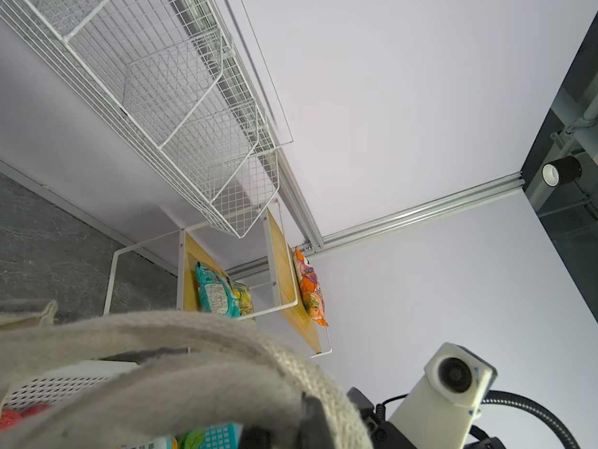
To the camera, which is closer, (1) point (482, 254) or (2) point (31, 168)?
(2) point (31, 168)

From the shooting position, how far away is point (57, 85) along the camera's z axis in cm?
42.9

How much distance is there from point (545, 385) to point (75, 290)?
0.977 m

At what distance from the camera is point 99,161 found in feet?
1.796

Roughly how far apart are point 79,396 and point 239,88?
435mm

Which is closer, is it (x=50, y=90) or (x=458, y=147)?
(x=50, y=90)

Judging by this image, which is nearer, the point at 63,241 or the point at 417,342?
the point at 63,241

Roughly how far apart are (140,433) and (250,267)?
91.9 cm

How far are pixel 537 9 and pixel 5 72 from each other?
0.734 metres

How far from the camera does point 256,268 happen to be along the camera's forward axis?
3.217 ft

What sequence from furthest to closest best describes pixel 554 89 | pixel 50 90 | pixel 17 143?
pixel 554 89 → pixel 17 143 → pixel 50 90

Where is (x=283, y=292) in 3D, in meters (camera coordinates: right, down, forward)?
(-0.027, 0.106, 0.533)

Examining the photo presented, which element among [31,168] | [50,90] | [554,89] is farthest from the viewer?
[554,89]

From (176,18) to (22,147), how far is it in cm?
32.6

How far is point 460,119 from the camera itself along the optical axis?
0.658m

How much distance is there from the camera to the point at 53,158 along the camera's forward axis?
1.677 feet

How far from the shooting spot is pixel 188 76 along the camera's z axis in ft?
1.471

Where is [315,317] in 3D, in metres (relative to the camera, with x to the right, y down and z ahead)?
(0.033, 0.185, 0.688)

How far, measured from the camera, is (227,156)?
589 millimetres

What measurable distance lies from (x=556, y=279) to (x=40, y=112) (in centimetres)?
109.0

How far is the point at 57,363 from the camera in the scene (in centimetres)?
9.2

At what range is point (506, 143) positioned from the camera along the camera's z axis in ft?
2.538

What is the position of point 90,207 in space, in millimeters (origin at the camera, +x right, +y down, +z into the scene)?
(-420, -30, 623)
